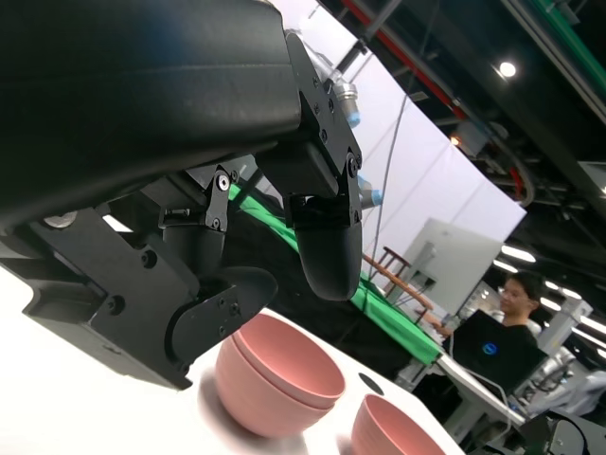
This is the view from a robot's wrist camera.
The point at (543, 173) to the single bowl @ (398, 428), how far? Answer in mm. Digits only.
4124
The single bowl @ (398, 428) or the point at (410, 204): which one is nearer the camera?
single bowl @ (398, 428)
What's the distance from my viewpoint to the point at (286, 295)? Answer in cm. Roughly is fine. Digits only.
105
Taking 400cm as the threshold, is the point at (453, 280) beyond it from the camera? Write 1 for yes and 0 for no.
0
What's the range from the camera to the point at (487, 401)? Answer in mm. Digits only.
1331
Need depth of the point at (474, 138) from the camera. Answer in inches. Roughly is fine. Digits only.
155
